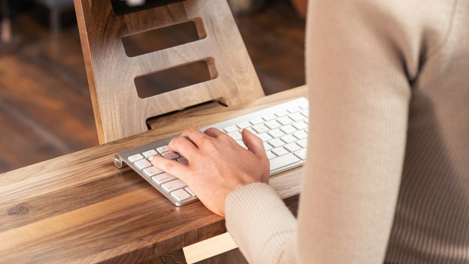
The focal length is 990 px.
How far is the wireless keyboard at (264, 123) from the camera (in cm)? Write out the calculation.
Edge pixels: (115, 165), (308, 107)
Actual size ≈ 25.7 cm
Apparent size = √((308 - 115)² + (165 - 107)²) = 202 px
Depth = focal length · actual size / apparent size = 990 · 25.7 / 202 = 126.0 cm
